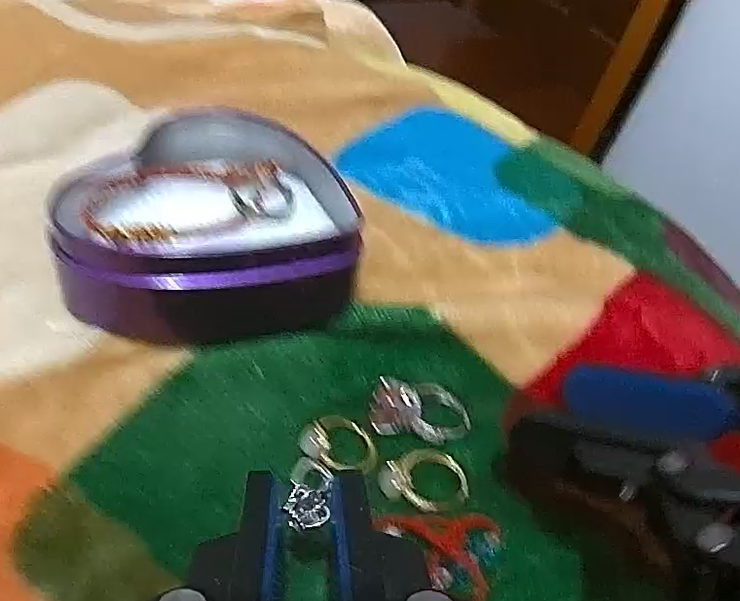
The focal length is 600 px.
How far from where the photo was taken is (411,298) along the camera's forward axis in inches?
8.26

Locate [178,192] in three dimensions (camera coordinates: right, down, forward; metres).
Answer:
(-0.067, -0.039, 0.203)

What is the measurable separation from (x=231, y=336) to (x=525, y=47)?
6.684 feet

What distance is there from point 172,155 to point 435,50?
5.646 ft

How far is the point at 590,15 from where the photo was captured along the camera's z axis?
1.651m

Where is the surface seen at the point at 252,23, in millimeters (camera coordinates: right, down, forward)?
(-89, -223, 437)

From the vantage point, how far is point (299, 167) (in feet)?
0.704

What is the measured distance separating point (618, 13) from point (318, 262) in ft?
5.988

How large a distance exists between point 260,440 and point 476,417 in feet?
0.221

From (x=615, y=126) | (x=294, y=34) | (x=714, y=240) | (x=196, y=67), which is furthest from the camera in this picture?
(x=615, y=126)

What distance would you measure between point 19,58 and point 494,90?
1.580 meters

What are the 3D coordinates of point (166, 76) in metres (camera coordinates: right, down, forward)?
(-0.102, -0.118, 0.281)

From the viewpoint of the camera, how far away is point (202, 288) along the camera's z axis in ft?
0.541

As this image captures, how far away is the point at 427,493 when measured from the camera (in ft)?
0.528

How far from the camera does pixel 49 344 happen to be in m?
0.165

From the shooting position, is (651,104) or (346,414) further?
(651,104)

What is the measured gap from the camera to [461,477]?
167mm

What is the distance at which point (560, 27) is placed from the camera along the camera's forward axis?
1765 mm

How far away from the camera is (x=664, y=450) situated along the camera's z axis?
128 millimetres

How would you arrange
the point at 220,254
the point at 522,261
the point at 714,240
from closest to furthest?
the point at 220,254
the point at 522,261
the point at 714,240

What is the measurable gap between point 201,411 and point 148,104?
0.175 meters

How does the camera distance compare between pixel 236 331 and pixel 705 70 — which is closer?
pixel 236 331

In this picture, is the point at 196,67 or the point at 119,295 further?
the point at 196,67
